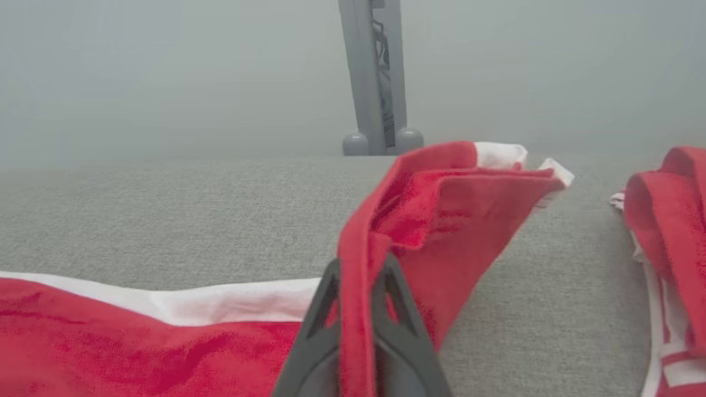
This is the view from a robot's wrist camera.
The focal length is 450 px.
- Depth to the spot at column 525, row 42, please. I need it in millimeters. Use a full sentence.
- From the lens, the spot at column 525, row 42 is about 543 mm away.
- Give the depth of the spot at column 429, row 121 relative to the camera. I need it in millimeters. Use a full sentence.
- Looking through the camera, the spot at column 429, row 121 is about 631 mm away.
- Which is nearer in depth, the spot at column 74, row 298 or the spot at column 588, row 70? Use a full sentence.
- Comparing the spot at column 74, row 298 with the spot at column 588, row 70, the nearer to the camera is the spot at column 74, row 298.
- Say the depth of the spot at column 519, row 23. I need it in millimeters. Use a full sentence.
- The camera sees the spot at column 519, row 23 at a depth of 532 mm.
